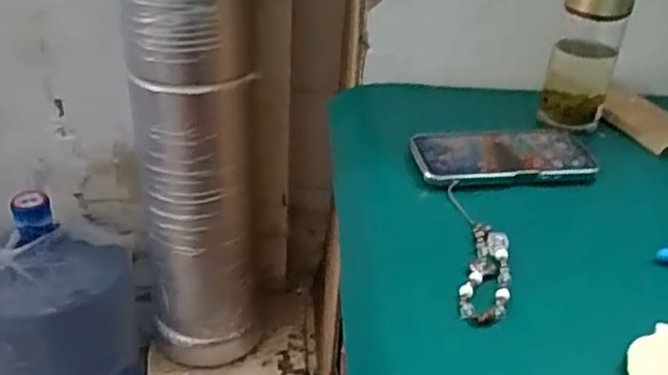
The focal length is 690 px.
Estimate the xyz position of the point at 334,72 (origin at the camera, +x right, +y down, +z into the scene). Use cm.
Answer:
(0.0, -20.7, 125.2)

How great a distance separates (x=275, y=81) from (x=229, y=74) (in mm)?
92

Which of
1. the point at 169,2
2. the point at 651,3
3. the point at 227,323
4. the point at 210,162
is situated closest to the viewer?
the point at 651,3

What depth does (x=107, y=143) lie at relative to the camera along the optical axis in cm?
118.0

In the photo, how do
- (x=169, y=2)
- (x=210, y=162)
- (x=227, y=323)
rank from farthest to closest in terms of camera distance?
(x=227, y=323) → (x=210, y=162) → (x=169, y=2)

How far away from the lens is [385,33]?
2.655 feet

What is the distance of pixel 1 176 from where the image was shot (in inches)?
48.40

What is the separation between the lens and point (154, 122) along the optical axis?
100.0 cm

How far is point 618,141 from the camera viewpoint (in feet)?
2.386

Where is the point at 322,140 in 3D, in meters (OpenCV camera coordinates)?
(-0.022, -0.088, 1.312)

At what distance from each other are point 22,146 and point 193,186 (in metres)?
0.367

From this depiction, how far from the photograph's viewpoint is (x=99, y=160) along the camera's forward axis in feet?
3.908

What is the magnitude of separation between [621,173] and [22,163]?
3.236ft

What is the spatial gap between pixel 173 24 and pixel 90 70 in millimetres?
213

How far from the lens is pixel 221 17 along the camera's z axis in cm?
94.2

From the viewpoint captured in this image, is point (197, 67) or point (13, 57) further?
point (13, 57)

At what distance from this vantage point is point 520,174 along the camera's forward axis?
644 millimetres

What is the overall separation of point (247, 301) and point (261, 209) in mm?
167

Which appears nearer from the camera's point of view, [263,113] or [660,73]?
[660,73]

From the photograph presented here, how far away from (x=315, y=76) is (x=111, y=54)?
1.225 ft

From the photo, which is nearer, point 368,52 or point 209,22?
point 368,52

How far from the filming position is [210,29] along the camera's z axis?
93.9 cm

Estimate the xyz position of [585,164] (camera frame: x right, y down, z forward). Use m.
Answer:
(0.236, -0.021, 0.657)
